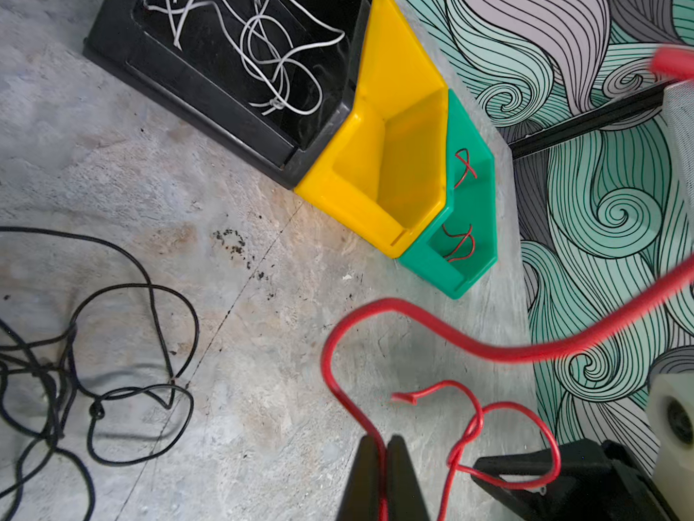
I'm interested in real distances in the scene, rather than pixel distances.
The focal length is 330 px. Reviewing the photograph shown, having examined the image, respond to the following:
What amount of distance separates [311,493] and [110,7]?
0.284m

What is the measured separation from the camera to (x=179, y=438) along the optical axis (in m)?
0.184

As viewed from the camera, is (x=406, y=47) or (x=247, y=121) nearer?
(x=247, y=121)

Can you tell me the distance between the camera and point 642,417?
0.547 m

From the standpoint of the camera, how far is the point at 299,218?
271 mm

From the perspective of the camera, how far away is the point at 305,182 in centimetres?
23.3

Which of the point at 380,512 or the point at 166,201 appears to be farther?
the point at 166,201

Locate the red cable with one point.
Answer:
(421, 310)

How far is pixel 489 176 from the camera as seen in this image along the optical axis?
40.2 centimetres

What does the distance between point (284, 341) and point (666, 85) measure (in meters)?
0.861

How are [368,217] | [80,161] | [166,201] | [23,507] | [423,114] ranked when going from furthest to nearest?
[423,114]
[368,217]
[166,201]
[80,161]
[23,507]

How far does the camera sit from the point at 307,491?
0.770ft

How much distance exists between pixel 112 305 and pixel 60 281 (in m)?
0.023

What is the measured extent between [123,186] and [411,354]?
0.915 ft

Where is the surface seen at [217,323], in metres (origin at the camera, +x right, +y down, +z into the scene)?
(-0.079, 0.037, 0.212)

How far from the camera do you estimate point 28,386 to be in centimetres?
15.3

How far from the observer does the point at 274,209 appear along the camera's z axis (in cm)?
25.6

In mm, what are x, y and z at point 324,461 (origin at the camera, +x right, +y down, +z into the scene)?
(-16, 142, 248)
